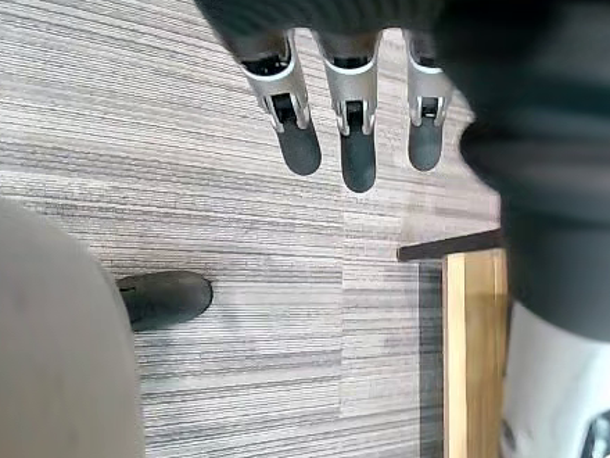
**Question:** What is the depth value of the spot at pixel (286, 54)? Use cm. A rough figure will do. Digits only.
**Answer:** 10

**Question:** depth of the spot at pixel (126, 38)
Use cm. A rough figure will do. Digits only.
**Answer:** 57

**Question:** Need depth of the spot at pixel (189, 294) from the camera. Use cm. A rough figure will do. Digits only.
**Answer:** 53

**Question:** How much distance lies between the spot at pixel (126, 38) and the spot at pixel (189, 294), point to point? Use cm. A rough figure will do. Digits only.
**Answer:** 33

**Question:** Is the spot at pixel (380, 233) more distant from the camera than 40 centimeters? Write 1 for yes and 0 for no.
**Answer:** 1

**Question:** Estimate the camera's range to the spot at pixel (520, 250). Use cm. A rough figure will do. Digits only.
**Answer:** 6

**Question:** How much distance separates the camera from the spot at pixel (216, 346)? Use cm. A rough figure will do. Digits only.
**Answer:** 57

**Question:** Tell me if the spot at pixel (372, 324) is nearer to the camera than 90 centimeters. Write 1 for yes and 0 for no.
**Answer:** 1

